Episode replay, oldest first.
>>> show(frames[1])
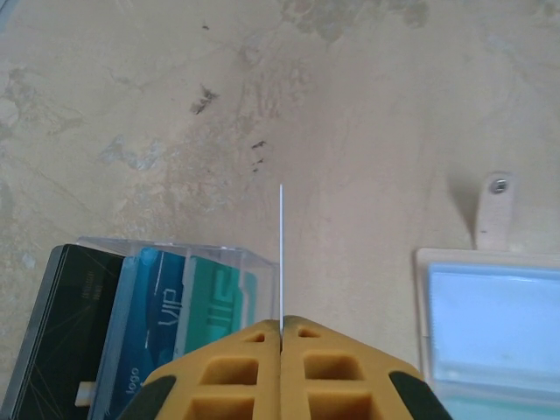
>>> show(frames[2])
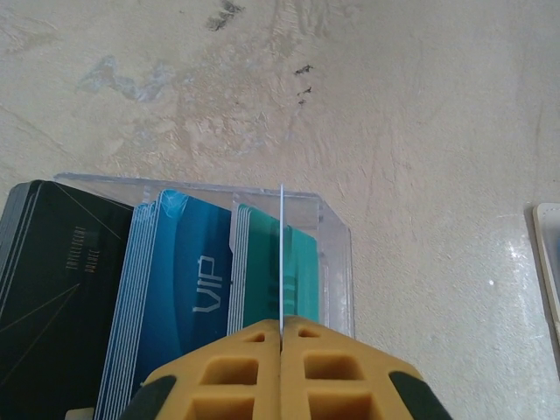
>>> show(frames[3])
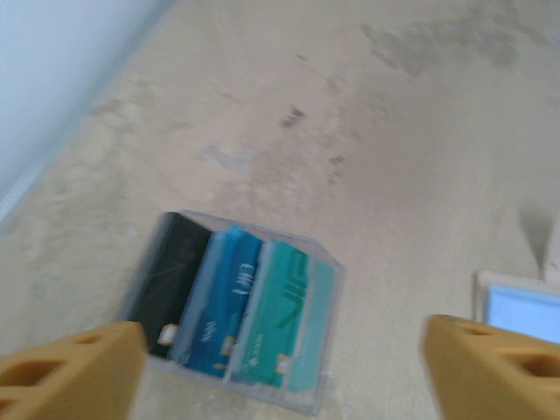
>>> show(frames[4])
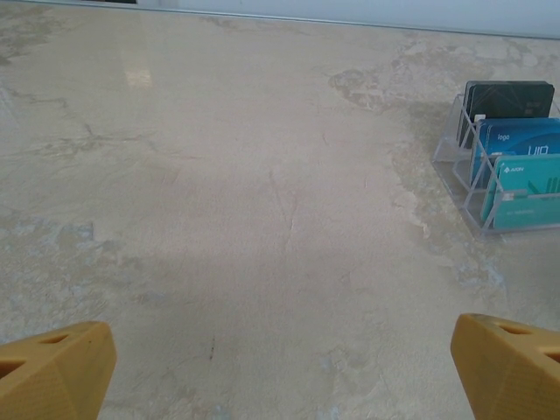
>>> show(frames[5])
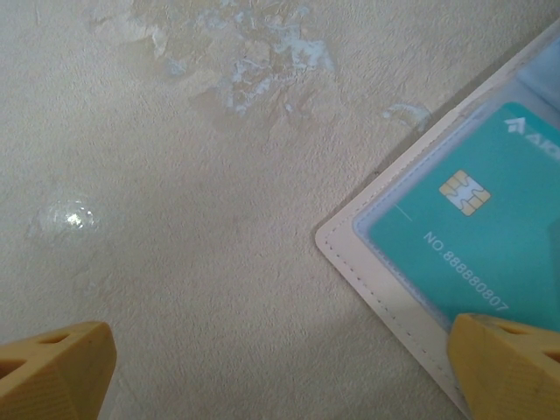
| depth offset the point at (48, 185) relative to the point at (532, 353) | 6.8 centimetres |
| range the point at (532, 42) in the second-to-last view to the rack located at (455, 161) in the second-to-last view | 39.9 centimetres |
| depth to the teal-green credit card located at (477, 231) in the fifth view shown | 9.5 centimetres |
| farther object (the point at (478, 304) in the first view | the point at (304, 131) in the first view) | The point at (304, 131) in the first view |
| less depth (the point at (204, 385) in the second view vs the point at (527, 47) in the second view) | The point at (204, 385) in the second view |
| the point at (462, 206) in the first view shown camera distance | 25.0 centimetres |
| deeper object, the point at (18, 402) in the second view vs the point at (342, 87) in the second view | The point at (342, 87) in the second view |
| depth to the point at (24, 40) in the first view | 38.3 centimetres |
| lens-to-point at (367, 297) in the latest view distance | 10.2 centimetres |
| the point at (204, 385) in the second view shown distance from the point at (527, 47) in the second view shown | 26.5 centimetres |
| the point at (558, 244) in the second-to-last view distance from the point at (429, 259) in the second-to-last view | 12.9 centimetres |
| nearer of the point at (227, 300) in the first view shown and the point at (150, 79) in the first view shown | The point at (227, 300) in the first view shown |
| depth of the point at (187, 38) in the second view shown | 23.1 centimetres |
